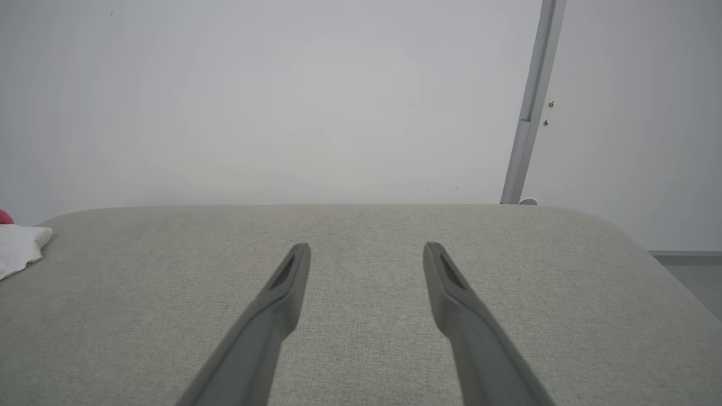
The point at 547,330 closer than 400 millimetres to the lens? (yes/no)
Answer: yes
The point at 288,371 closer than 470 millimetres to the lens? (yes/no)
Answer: yes
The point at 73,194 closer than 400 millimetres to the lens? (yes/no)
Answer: no
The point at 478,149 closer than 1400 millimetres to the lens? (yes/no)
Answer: yes
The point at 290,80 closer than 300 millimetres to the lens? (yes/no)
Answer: no
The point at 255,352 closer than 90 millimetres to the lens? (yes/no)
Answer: yes
